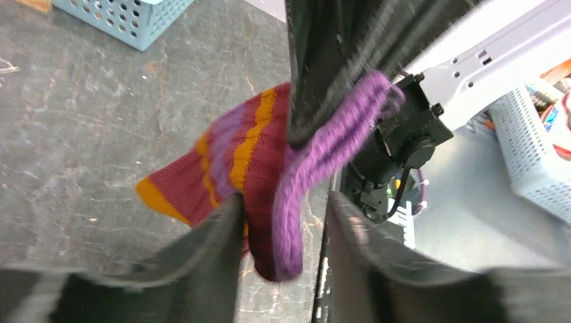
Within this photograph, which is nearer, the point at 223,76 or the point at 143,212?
the point at 143,212

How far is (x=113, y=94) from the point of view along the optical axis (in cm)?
38.9

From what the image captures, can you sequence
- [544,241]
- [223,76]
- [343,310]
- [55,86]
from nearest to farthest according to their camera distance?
[343,310] < [55,86] < [223,76] < [544,241]

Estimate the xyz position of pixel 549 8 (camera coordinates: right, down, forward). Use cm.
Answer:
(24.8, -14.4, 31.8)

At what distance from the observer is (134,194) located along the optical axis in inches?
13.30

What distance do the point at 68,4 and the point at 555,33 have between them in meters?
0.52

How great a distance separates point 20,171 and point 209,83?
0.770ft

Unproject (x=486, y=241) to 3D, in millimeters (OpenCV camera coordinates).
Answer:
(309, 123, 529)

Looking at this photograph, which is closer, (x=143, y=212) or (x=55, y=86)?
(x=143, y=212)

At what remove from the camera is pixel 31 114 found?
336 millimetres

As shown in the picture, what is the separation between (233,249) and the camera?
11.4 centimetres

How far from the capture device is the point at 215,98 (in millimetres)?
453

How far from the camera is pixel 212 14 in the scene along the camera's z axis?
55.0cm

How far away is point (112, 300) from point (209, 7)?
58.6 cm

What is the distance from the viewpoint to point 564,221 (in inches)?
26.20

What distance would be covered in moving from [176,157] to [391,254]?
33.0cm

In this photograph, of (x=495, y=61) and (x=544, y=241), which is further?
(x=544, y=241)

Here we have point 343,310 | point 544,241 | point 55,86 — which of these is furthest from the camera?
point 544,241

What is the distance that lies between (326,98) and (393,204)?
15.12 inches

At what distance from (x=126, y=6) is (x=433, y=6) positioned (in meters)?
0.39

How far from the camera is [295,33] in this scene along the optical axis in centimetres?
13.6

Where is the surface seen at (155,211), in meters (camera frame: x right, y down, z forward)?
(-0.126, 0.048, 0.337)

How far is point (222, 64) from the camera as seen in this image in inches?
19.50
